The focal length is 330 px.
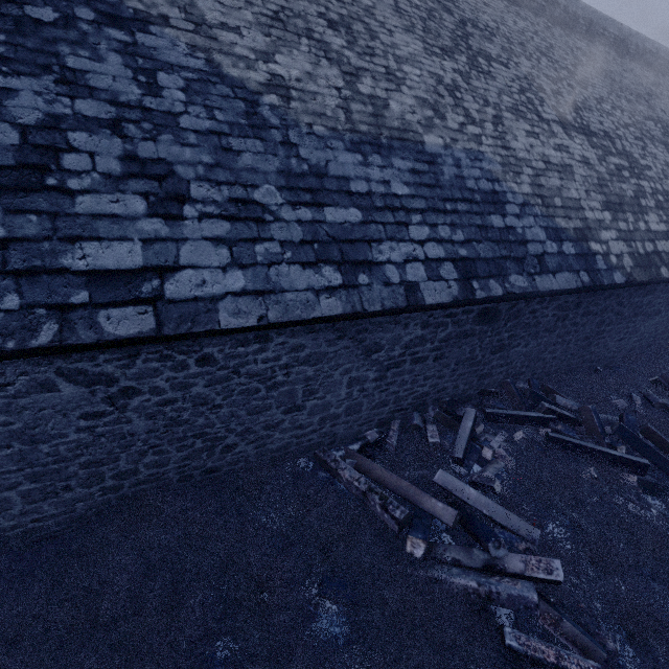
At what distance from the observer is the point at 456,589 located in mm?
3861

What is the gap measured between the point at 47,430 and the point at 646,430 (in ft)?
30.8

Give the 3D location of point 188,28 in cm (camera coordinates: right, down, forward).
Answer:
(-180, -378, 413)

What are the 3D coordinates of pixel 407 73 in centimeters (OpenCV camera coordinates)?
(123, -443, 568)

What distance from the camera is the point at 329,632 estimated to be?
3.46m

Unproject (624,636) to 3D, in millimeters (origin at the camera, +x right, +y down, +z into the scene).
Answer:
(3448, 3585, 3977)

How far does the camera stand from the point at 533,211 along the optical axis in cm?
615

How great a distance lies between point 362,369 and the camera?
495 centimetres

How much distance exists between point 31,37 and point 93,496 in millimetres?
4967

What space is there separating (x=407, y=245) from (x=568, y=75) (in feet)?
28.1

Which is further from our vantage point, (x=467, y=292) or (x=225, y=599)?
(x=467, y=292)

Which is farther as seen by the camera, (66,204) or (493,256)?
(493,256)

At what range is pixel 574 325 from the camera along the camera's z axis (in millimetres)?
7250

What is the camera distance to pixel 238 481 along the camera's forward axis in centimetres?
471

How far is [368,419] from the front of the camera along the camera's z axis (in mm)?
5703

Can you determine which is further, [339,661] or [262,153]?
[262,153]

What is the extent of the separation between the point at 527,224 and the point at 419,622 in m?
6.12

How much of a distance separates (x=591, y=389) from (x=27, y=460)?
33.5 ft

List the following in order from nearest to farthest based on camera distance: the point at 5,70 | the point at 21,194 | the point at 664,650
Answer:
1. the point at 21,194
2. the point at 5,70
3. the point at 664,650

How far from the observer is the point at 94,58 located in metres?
3.56

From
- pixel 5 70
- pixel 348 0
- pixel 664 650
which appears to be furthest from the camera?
pixel 348 0

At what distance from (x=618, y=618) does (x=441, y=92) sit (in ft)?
26.7

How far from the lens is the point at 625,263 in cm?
701
